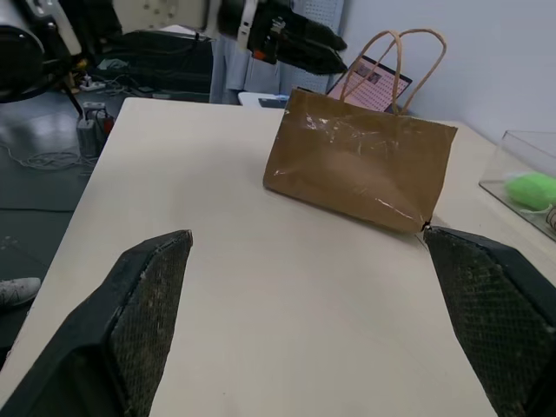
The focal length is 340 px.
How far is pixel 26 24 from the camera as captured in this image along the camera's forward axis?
10.53 inches

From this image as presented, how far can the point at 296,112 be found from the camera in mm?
409

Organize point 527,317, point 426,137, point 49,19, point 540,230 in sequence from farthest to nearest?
point 540,230
point 426,137
point 49,19
point 527,317

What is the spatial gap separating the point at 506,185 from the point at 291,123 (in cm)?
35.4

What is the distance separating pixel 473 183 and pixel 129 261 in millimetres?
595

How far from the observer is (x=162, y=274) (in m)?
0.079

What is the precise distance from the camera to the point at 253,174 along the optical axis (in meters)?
0.467

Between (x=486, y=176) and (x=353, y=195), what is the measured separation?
0.908 ft

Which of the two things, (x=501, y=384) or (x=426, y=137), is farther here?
(x=426, y=137)

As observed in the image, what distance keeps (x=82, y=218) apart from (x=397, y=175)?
1.111 feet

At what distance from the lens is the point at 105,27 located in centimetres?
30.2

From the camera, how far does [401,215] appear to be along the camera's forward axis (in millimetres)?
381

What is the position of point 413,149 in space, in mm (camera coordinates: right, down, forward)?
(151, -66, 372)

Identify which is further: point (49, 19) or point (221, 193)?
point (221, 193)

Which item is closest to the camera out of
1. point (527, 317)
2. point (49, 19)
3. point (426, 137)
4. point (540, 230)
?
point (527, 317)

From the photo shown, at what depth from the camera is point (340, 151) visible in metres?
0.401

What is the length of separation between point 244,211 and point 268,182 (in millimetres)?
58

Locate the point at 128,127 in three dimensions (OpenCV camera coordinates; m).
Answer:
(-0.231, -0.131, 0.535)

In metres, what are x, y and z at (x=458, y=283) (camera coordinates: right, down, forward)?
(0.046, 0.018, 0.085)

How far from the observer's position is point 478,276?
0.076m

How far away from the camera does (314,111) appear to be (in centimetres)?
40.4

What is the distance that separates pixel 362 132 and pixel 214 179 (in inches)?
7.55

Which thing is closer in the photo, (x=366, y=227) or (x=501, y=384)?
(x=501, y=384)
